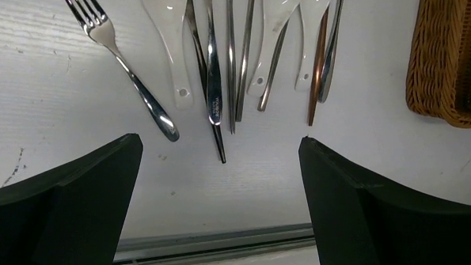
Q: would 30 cm of forward travel leave the gripper short of the fork near (93, 20)
A) No
B) Yes
A: A
Q: Must the jaws be moved left so they line up with the brown wicker tray near (446, 69)?
A) No
B) Yes
A: A
Q: how far forward along the approach axis is the brown wicker tray near (446, 69) relative to the finger tips
A) 17.7 cm
B) 33.8 cm
A: A
Q: Test item: indicate whether the fork near (93, 20) is located left or right of the gripper.
A) right
B) left
A: B
